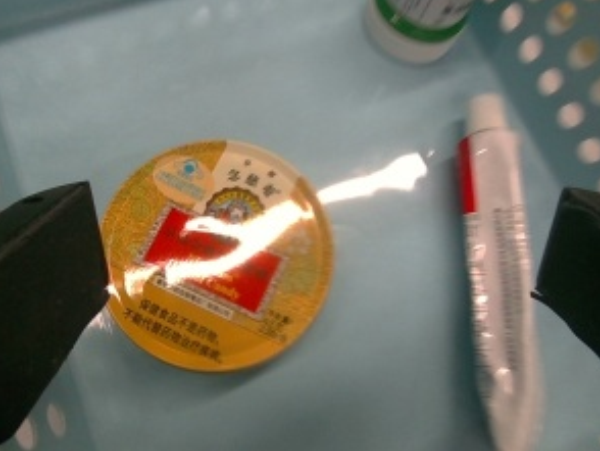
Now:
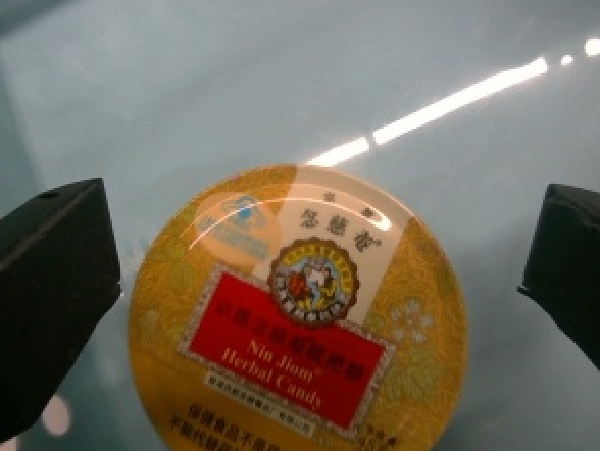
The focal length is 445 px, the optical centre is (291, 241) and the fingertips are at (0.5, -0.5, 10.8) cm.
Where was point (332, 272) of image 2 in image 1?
[248, 209]
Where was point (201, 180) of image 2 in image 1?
[158, 148]
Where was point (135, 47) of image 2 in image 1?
[103, 66]
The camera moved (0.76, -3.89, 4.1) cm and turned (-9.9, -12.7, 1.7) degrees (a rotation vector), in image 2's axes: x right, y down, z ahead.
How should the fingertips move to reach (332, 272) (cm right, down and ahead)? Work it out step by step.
In image 1: (248, 209)
Lens distortion: small
With the camera's turn undone = (248, 209) rotated by (9.9, 12.7, -1.7) degrees = (345, 129)
Disparity in y = 129 - 272 = -143 px
Pixels from centre = 129 - 241 = -112 px
Depth = (focal length · move down - pixels from centre · move ahead) / disparity = (445 · (-3.89) - (-112) · 4.1) / (-143) = (-1731.05 - (-459.2)) / (-143) = -1271.85 / (-143) = 8.9 cm
Right of the camera = (x - centre x) · depth / focal length = (332 - 291) · 8.9 / 445 = 0.8 cm
Down from the camera = (y - centre y) · depth / focal length = (272 - 241) · 8.9 / 445 = 0.6 cm
Offset = (right, down, depth) - fingertips = (0.8, 0.6, 8.9) - (0.5, -0.5, 10.8) = (0.3, 1.1, -1.9) cm
Is that point where the fingertips would close? yes
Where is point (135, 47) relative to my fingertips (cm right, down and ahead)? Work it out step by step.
In image 1: (103, 66)
Lens distortion: small
With the camera's turn undone = (103, 66) rotated by (9.9, 12.7, -1.7) degrees = (194, -10)
Disparity in x = 194 - 135 = 59 px
Pixels from centre = 194 - 291 = -97 px
Depth = (focal length · move right - pixels from centre · move ahead) / disparity = (445 · 0.76 - (-97) · 4.1) / 59 = (338.2 - (-397.7)) / 59 = 735.9 / 59 = 12.5 cm
Right of the camera = (x - centre x) · depth / focal length = (135 - 291) · 12.5 / 445 = -4.4 cm
Down from the camera = (y - centre y) · depth / focal length = (47 - 241) · 12.5 / 445 = -5.4 cm
Offset = (right, down, depth) - fingertips = (-4.4, -5.4, 12.5) - (0.5, -0.5, 10.8) = (-4.9, -4.9, 1.7) cm
Is that point where the fingertips would close? no
